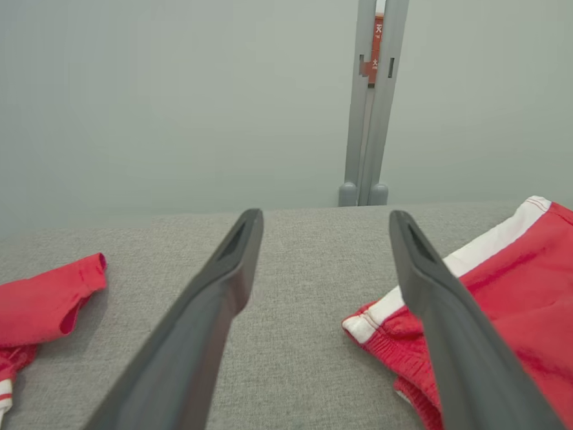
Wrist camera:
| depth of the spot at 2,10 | 49 centimetres. |
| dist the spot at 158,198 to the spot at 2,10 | 39 centimetres. |
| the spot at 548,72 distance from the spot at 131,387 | 82 centimetres. |
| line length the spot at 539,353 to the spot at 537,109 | 68 centimetres. |
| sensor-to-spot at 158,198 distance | 70 centimetres. |
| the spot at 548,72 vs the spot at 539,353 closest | The spot at 539,353. |
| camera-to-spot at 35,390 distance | 21 centimetres. |
